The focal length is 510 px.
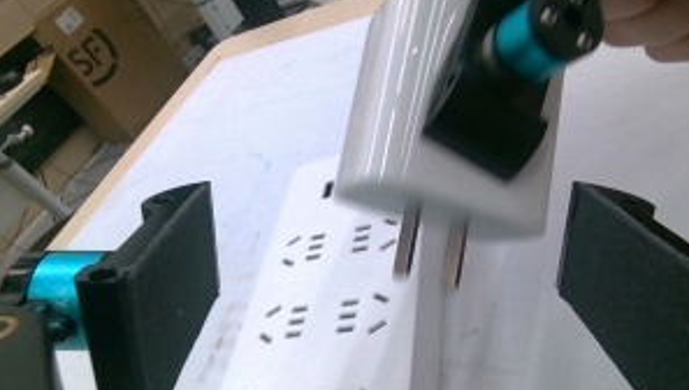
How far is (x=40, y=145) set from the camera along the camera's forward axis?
2438 millimetres

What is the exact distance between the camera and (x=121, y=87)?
2516 mm

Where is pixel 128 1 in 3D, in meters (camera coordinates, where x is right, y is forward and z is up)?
(-1.086, 2.547, 0.974)

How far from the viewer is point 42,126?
96.60 inches

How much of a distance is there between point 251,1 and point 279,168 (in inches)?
49.38

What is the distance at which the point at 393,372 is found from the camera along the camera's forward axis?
18.2cm

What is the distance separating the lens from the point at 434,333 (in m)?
0.208

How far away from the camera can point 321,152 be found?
1.208 ft

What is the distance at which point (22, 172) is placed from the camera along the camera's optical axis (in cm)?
170.2

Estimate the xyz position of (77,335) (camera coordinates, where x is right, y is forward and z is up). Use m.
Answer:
(-0.040, 0.075, -0.021)

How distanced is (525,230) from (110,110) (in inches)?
105.25

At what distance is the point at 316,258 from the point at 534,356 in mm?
106

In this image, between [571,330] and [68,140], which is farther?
[68,140]

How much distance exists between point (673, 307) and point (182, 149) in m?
0.462

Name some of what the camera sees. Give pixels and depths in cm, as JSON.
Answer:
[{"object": "power strip", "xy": [332, 358], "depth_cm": 19.8}]

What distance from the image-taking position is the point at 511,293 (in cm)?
21.7

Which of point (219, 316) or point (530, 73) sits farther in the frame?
point (219, 316)

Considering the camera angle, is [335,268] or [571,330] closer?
[571,330]
